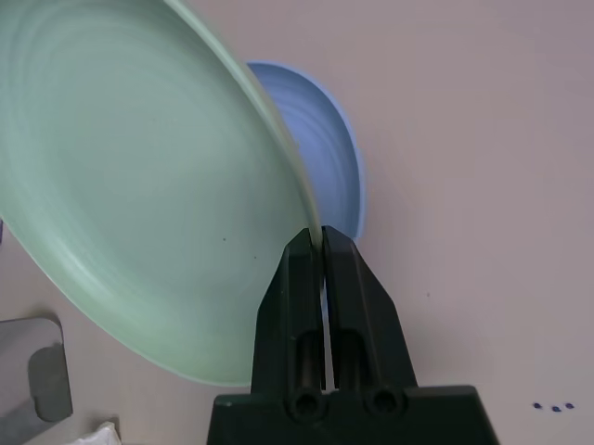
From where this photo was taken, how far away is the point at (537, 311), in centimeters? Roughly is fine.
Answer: 15 centimeters.
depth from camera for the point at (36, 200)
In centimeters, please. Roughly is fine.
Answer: 18 centimeters.
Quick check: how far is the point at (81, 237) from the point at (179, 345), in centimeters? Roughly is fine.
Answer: 8 centimeters.
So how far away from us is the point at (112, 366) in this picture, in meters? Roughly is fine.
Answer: 0.26 meters.
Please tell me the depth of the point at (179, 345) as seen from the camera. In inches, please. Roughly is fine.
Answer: 7 inches.
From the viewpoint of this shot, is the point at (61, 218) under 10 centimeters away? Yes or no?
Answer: No.
